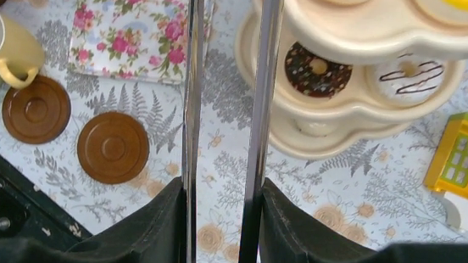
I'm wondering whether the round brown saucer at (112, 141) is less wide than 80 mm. no
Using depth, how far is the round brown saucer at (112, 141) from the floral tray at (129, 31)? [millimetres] 171
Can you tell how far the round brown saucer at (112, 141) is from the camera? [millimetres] 502
